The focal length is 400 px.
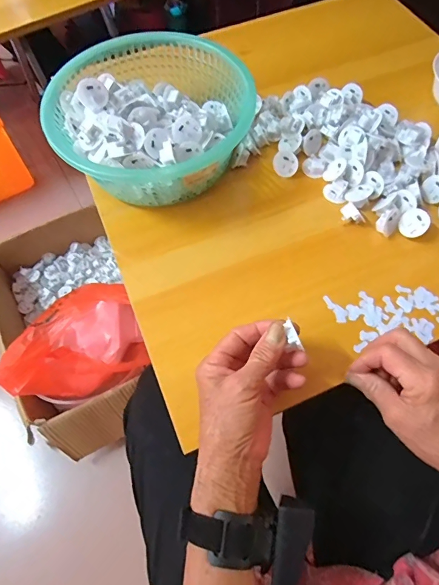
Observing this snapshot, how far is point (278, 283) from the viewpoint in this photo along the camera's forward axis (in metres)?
0.441

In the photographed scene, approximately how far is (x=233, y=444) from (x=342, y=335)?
0.178 meters

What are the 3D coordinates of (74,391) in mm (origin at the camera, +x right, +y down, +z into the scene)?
(-264, 181, 725)

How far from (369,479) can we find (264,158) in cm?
44.2

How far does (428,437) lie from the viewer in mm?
316

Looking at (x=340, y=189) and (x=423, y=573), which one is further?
(x=340, y=189)

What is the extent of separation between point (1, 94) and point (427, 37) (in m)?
1.366

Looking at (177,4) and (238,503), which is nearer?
(238,503)

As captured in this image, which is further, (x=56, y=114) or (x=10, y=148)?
(x=10, y=148)

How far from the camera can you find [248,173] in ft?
1.700

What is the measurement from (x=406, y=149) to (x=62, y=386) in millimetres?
654

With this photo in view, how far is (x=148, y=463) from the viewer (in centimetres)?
44.1

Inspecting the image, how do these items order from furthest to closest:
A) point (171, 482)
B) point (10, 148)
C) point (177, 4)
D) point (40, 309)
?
1. point (177, 4)
2. point (10, 148)
3. point (40, 309)
4. point (171, 482)

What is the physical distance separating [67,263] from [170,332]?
651mm

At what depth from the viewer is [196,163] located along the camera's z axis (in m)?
0.433

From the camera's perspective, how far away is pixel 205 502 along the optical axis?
302mm

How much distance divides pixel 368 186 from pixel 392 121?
4.97 inches

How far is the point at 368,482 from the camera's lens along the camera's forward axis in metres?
0.509

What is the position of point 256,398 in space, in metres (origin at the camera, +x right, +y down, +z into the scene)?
(0.029, 0.084, 0.313)

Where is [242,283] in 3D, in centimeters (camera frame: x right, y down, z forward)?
(2.5, -1.0, 44.1)

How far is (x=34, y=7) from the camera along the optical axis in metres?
0.777

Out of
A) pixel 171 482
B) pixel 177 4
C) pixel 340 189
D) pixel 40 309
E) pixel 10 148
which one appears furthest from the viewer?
pixel 177 4

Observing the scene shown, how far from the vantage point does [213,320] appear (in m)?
0.423
